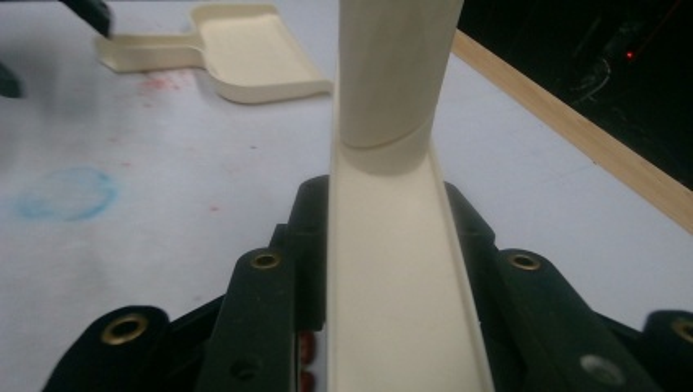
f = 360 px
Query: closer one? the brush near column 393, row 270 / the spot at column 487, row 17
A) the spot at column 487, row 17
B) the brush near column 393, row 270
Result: B
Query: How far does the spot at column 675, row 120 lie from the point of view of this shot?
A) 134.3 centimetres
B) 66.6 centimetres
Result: A
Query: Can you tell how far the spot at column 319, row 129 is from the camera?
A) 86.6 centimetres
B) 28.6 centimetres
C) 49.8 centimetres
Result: B
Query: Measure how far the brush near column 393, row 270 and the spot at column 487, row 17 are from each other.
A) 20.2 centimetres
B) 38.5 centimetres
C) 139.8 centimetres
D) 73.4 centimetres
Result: C
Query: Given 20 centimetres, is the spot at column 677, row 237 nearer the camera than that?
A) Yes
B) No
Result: B
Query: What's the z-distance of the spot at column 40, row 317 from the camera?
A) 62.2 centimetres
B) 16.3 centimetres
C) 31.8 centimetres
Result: B
